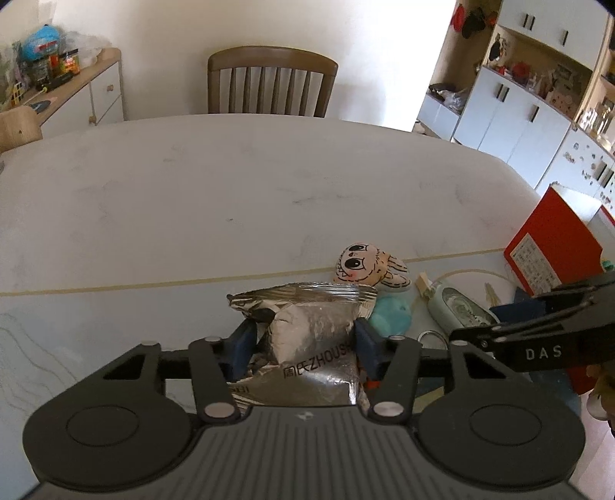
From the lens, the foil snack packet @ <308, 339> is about 5.4 inches away.
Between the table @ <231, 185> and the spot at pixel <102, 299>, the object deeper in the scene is the table @ <231, 185>.
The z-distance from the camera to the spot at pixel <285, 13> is 28.7 inches.
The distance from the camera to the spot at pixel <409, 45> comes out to 35.6 inches.
